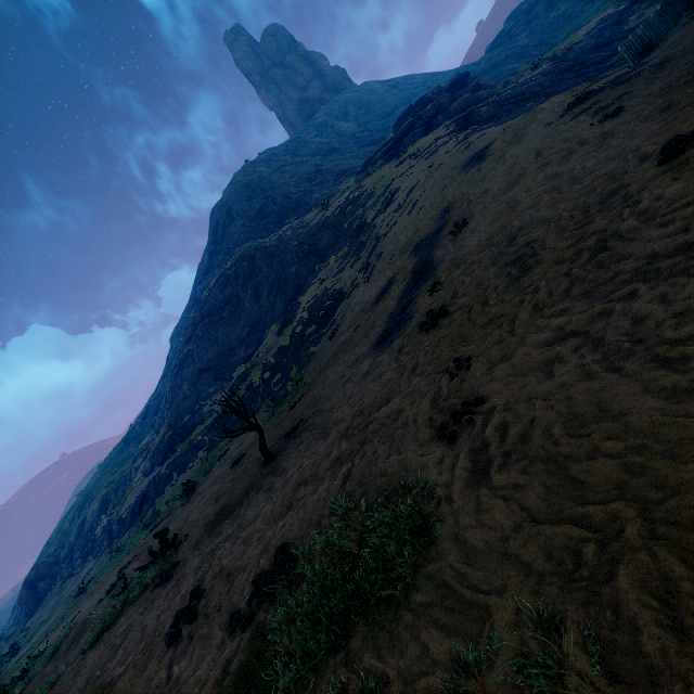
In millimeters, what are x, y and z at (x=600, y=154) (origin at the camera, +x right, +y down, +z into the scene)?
(4384, -3332, 6008)

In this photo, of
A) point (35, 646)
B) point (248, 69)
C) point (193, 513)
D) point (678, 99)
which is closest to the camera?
point (678, 99)

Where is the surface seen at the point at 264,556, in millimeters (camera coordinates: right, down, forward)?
(-987, 2497, 4129)

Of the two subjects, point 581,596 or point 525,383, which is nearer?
point 581,596

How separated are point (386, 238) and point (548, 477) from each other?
1425 cm

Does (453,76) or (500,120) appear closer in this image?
(500,120)

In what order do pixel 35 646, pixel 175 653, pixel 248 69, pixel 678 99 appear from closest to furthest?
pixel 175 653 → pixel 678 99 → pixel 35 646 → pixel 248 69

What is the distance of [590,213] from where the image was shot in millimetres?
4617

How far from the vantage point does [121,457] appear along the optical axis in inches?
1542

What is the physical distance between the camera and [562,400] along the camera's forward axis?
2.40 m

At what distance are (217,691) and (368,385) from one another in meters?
4.51

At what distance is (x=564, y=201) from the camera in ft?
18.4

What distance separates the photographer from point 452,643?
1695 mm

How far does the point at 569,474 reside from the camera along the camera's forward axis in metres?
1.93

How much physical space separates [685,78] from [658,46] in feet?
36.2

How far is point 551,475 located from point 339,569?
5.41ft

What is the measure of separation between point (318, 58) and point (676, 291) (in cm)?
9925

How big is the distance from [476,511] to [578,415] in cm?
89

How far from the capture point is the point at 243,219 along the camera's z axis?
39125mm

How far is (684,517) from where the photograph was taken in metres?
1.39

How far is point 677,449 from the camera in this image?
1610mm

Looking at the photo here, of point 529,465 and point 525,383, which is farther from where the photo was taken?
point 525,383

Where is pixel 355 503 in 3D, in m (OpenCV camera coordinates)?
(0.08, 1.57, 3.48)
